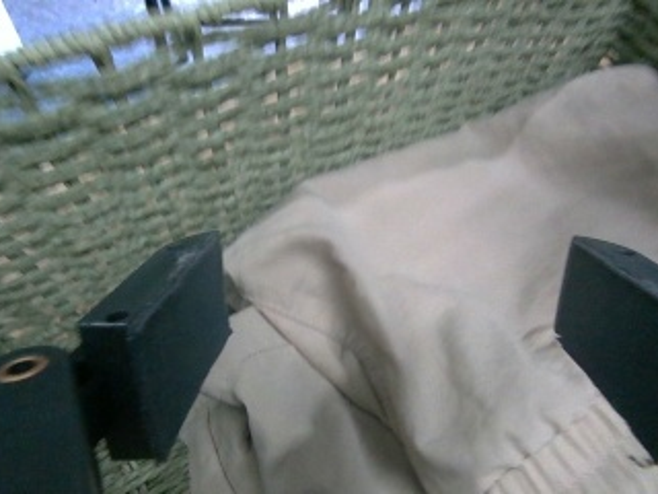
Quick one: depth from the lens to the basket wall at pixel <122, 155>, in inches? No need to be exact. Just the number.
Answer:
6
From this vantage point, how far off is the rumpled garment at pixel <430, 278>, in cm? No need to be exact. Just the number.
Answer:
19
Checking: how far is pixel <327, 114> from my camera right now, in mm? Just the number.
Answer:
187
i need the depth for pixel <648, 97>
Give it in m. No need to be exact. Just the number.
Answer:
0.22
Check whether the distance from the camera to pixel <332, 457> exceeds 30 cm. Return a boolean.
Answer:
false
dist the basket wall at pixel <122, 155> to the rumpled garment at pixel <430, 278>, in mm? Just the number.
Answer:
128
